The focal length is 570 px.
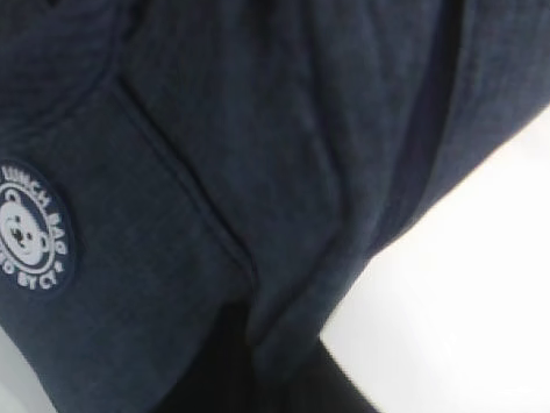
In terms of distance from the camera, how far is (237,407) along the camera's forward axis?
0.270ft

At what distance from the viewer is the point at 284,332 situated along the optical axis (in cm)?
10.3

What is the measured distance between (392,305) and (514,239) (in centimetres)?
7.6

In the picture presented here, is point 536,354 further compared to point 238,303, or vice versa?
point 536,354

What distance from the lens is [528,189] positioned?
0.976 feet

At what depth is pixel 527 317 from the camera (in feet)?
0.899

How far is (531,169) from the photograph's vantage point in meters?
0.302

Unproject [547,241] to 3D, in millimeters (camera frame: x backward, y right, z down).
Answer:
(-290, 134, 17)

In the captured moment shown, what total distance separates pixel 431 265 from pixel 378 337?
4.4 cm

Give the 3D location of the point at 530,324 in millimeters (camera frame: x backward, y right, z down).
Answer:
(-273, 118, 54)

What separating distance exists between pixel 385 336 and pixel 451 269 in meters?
0.048

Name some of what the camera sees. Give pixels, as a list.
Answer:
- white round logo [26,228]

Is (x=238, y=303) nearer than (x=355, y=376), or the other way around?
(x=238, y=303)

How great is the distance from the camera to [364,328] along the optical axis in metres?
0.249

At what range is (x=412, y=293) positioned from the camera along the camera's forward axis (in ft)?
0.856

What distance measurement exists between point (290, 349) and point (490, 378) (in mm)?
193

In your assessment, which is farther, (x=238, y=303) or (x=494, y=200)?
(x=494, y=200)

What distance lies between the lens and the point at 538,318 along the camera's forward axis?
10.86 inches
